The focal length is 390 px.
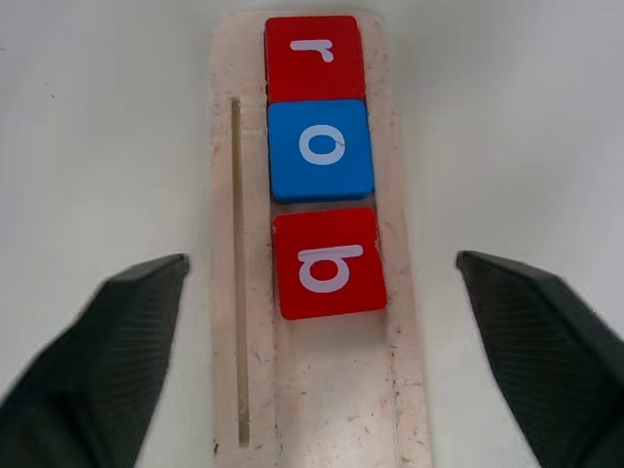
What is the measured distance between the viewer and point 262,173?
0.125m

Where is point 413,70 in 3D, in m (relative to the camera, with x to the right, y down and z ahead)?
(0.039, -0.059, 0.138)

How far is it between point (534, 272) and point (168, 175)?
11.1 centimetres

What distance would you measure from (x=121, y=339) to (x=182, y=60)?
110 mm

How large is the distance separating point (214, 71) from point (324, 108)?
0.140 ft

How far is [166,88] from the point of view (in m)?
0.136

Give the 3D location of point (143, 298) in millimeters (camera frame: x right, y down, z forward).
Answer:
(-31, 13, 74)

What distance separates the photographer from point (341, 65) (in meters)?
0.128

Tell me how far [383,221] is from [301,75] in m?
0.055

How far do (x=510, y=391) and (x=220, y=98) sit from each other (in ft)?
0.390

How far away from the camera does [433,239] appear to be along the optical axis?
0.125 meters

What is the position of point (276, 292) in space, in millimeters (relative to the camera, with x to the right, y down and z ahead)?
(-9, 18, 118)

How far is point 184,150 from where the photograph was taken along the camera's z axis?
0.132 meters

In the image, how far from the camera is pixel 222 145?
0.420 feet

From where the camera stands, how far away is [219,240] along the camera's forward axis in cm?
12.2

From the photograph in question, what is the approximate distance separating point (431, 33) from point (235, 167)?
0.291 ft

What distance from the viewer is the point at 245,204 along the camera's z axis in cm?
12.4

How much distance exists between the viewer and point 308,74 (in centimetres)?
12.7
